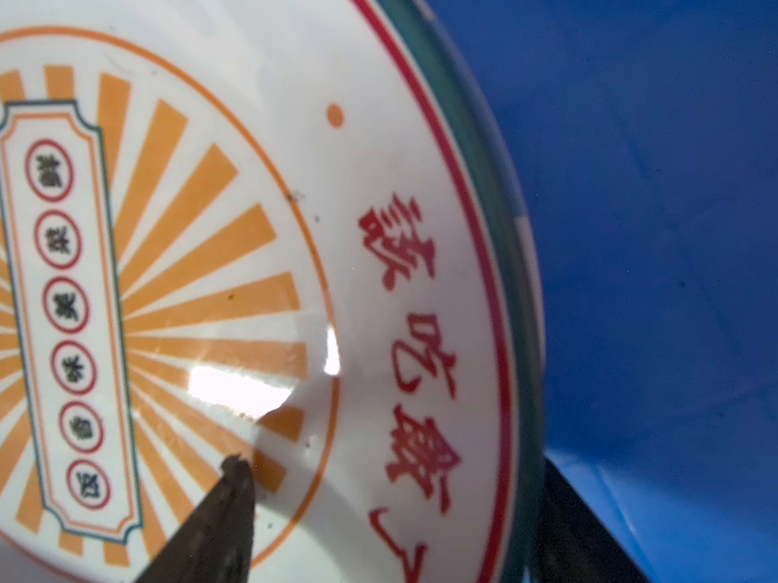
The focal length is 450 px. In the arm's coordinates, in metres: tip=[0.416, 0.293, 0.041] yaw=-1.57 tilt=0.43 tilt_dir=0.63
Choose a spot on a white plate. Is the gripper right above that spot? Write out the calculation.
White plate: at (149, 223)
Going straight down, the gripper lands at: (384, 483)
Error right in the picture ≈ -0.049 m
Error up in the picture ≈ 0.051 m
Picture right, in the arm's axes = (cos(yaw), sin(yaw)) = (cos(-1.57), sin(-1.57)) = (0.001, -1.000)
Picture up, in the arm's axes = (-sin(yaw), cos(yaw)) = (1.000, 0.001)
Move = error right · picture right + error up · picture up = -0.049 · (0.001, -1.000) + 0.051 · (1.000, 0.001) = (0.051, 0.049) m
New position = tip + move = (0.416, 0.293) + (0.051, 0.049) = (0.467, 0.342) m
Distance to move = √(0.051² + 0.049²) = 0.071 m
Lined up (within 0.02 m)? 0.071 ≥ 0.02, so no
